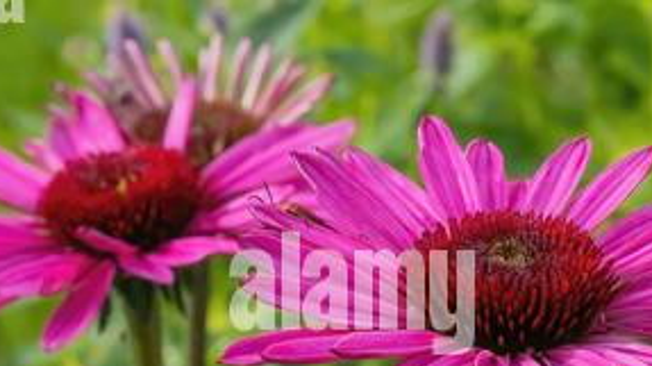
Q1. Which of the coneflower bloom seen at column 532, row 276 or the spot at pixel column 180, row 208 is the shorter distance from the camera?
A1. the coneflower bloom seen at column 532, row 276

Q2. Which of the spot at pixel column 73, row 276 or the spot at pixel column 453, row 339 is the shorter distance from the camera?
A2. the spot at pixel column 453, row 339

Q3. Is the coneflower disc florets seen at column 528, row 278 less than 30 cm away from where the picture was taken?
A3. no

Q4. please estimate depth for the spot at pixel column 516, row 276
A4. 49.0 cm

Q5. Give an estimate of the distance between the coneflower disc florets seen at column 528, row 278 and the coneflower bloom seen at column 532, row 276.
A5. 0.1 cm

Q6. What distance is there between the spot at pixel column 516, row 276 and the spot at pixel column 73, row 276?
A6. 11.1 cm

